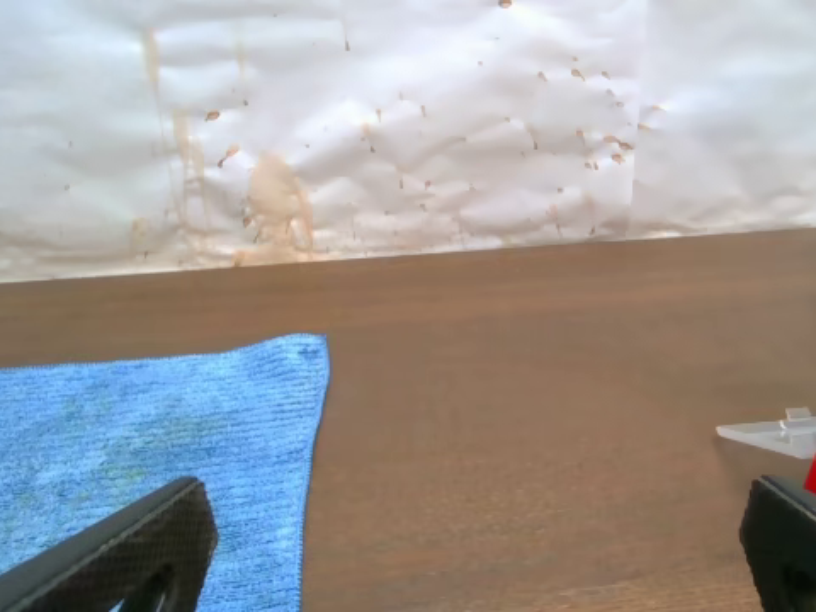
The cloth @ (x=62, y=439) closer than 16 cm to the fingertips? (Y/N)
=> N
